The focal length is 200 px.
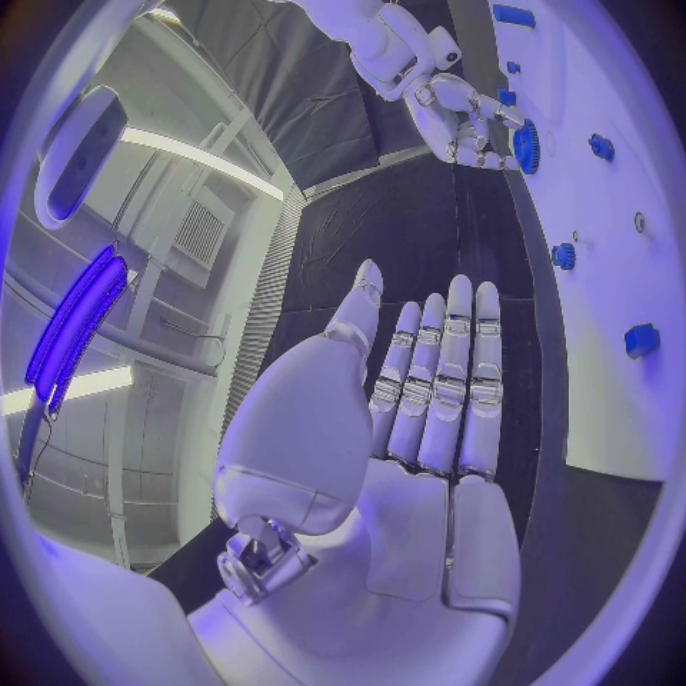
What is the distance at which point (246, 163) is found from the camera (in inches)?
69.71

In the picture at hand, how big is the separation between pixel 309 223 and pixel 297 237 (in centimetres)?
12.1

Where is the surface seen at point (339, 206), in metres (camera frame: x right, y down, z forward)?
(-0.047, -0.734, 1.147)

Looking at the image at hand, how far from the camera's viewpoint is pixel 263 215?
180.1 cm

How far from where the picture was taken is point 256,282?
1568mm

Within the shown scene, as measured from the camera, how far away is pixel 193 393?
1.613 meters

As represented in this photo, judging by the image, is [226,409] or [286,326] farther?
[226,409]

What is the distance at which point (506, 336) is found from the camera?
1.698 feet

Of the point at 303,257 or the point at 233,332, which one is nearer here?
the point at 303,257

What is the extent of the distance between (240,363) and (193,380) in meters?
0.645

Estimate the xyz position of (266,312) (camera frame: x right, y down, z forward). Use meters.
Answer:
(-0.591, -0.202, 1.353)

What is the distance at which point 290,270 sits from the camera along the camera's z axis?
128.7cm

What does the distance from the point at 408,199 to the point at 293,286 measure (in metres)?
0.807

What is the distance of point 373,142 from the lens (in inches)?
35.34

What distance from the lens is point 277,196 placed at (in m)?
1.598

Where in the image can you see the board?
(629,415)

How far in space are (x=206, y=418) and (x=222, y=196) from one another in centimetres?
191.3

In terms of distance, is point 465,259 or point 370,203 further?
point 370,203
